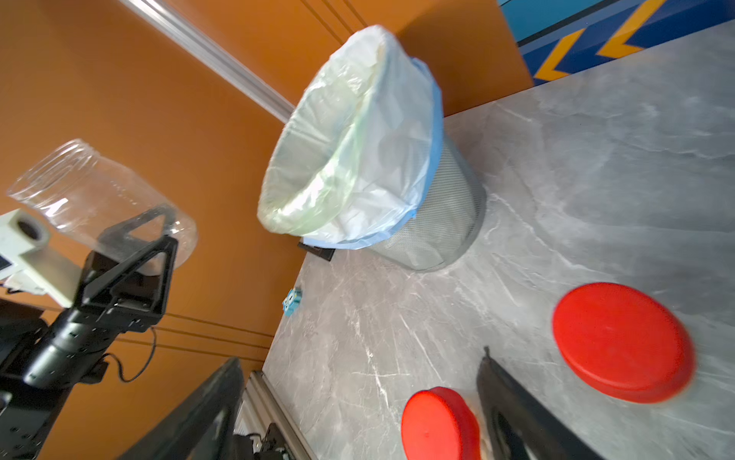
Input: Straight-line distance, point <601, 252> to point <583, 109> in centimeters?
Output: 20.6
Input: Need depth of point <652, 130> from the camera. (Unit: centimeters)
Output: 30.6
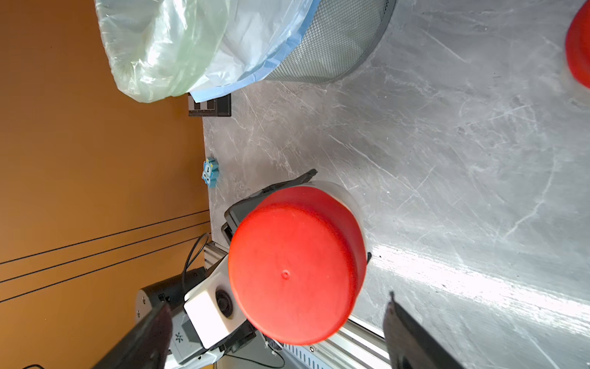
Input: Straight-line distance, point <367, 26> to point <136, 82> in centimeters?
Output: 26.8
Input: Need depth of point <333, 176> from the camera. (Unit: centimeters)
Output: 42.8
